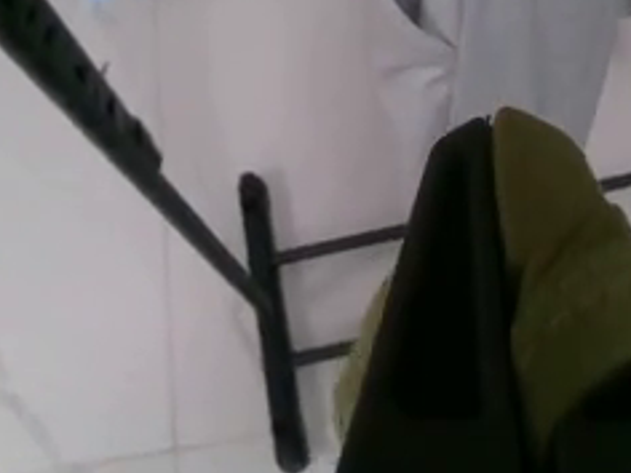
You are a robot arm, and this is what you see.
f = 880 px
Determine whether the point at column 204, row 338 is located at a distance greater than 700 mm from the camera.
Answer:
yes
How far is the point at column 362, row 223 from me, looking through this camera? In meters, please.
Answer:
1.248 m
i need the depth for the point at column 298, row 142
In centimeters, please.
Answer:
131.3 cm
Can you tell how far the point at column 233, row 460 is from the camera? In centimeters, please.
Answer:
116.5 cm
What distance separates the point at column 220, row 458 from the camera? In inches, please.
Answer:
46.1 in
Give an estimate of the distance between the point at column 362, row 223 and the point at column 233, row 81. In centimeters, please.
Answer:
32.2 cm
